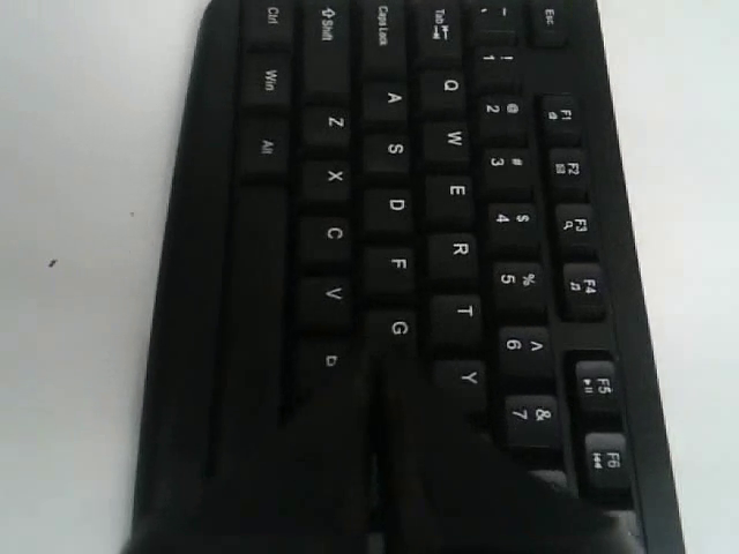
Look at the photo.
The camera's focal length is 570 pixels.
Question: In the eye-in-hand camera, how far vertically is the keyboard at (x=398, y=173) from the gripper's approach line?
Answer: up by 1.4 inches

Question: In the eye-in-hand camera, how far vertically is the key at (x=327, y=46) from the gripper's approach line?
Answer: up by 2.8 inches

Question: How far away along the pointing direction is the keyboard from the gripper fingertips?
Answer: around 2.9 inches

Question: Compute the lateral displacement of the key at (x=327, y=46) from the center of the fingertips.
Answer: left by 0.5 inches

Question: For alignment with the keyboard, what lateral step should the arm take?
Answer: right by 0.3 inches

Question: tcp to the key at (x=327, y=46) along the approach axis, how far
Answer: around 3.9 inches

